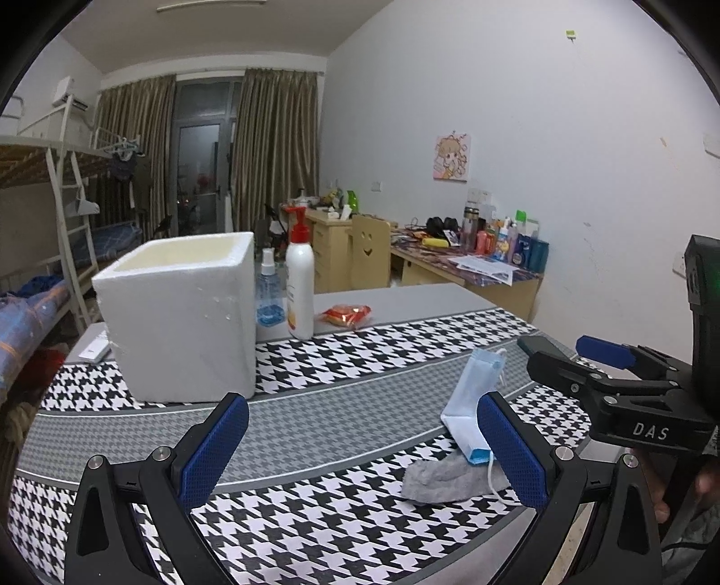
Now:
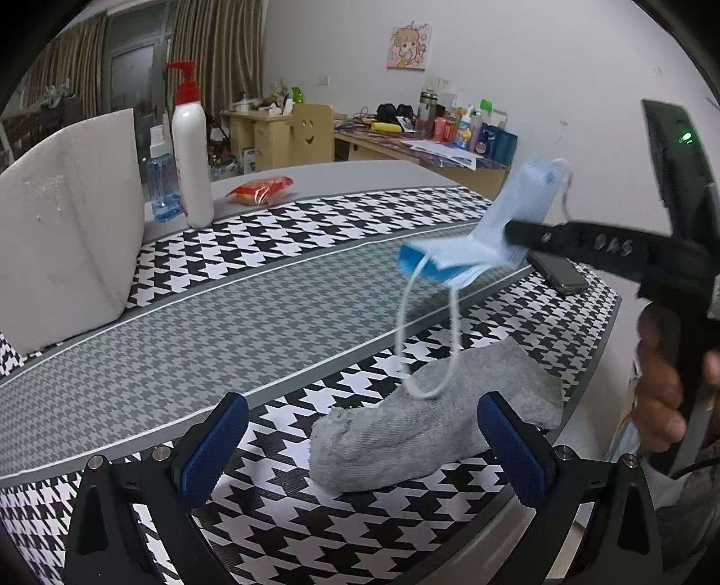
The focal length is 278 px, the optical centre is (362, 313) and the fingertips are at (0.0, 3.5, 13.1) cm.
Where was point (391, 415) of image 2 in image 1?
[446, 464]
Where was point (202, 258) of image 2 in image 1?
[311, 366]
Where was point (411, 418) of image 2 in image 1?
[456, 466]
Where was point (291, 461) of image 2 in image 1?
[386, 491]
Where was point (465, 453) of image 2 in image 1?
[485, 491]
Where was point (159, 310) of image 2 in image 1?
[286, 398]
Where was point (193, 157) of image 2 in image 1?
[306, 288]
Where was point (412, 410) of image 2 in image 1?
[457, 462]
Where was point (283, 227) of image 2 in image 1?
[368, 349]
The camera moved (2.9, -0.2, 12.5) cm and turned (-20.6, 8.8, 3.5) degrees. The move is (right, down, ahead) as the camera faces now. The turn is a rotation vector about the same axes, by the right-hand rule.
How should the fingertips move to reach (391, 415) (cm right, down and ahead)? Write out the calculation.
Match in image 1: (446, 464)
Lens distortion: too large to triangulate
Depth ~ 11.6 cm
Right of the camera ~ 1.3 cm
Down from the camera ~ 4.5 cm
Offset = (right, down, depth) - fingertips = (1.3, 4.5, 11.6) - (0.0, 3.5, 13.1) = (1.3, 1.0, -1.5) cm
Between the fingers? yes
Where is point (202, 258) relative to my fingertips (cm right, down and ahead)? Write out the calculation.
Match in image 1: (311, 366)
Lens distortion: too large to triangulate
Depth ~ 22.7 cm
Right of the camera ~ -15.1 cm
Down from the camera ~ -5.1 cm
Offset = (right, down, depth) - fingertips = (-15.1, -5.1, 22.7) - (0.0, 3.5, 13.1) = (-15.1, -8.6, 9.6) cm
Between the fingers? no
